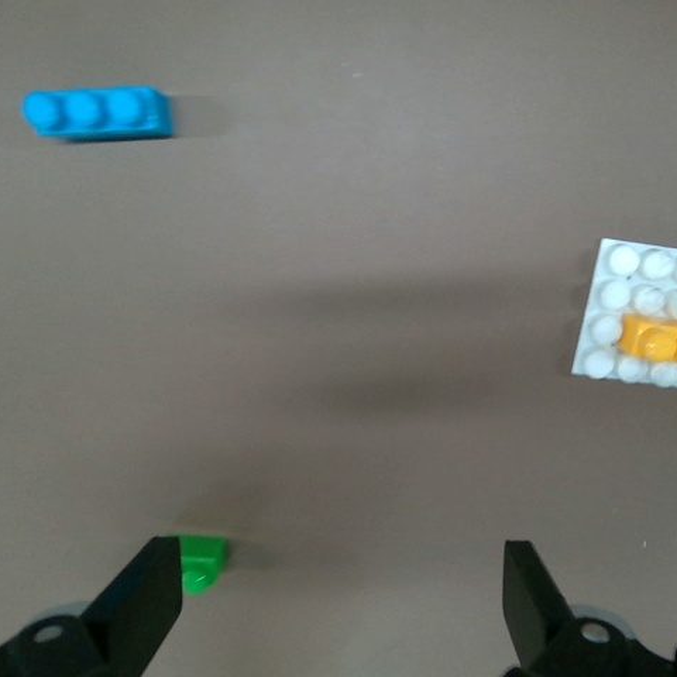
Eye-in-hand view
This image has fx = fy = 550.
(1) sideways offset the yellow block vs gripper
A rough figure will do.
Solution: Right 24 cm.
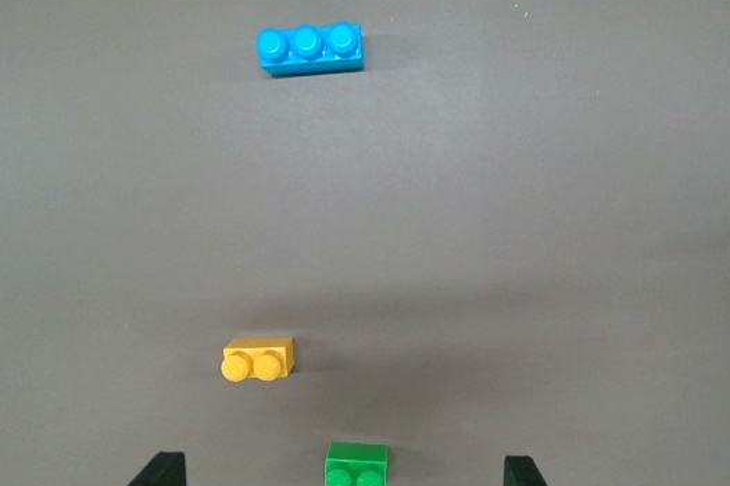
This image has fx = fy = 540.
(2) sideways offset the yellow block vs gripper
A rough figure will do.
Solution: Left 10 cm.
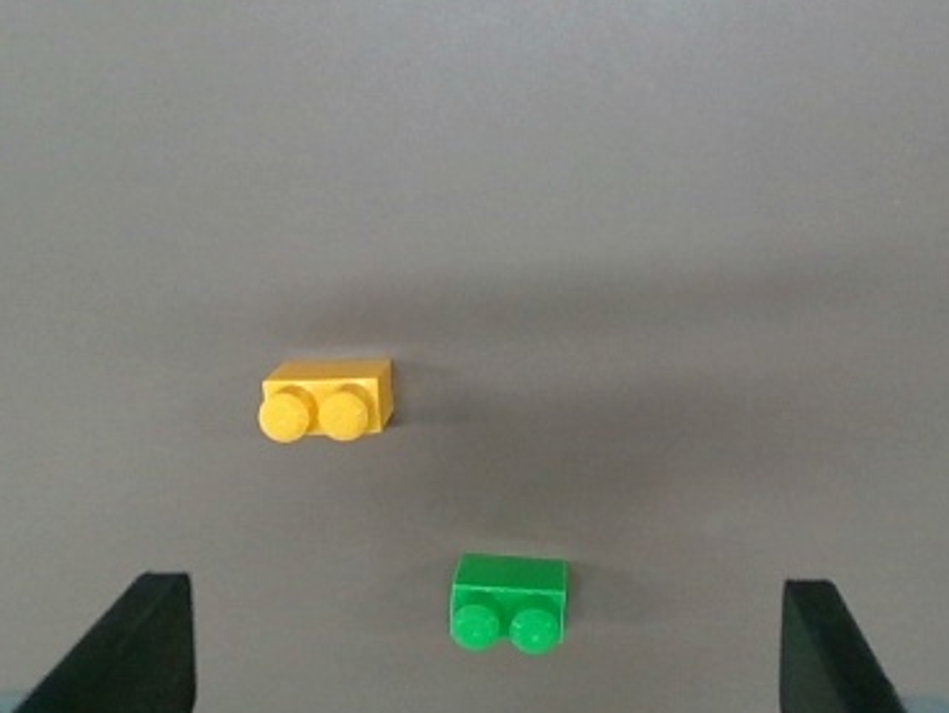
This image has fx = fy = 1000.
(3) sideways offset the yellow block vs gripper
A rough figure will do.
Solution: Left 10 cm.
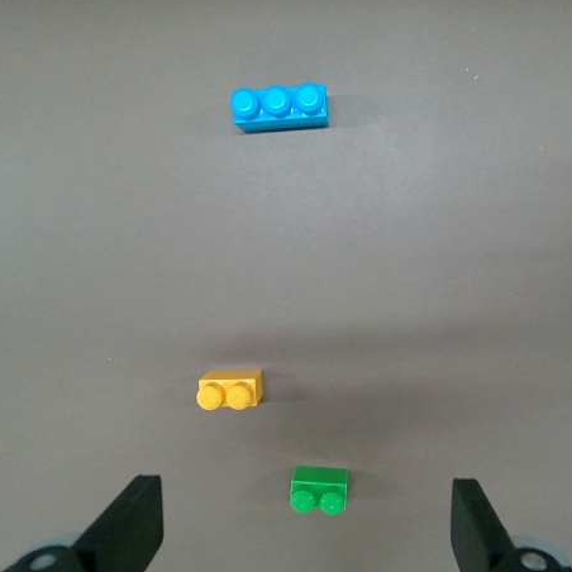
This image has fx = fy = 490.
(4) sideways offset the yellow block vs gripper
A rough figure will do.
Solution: Left 10 cm.
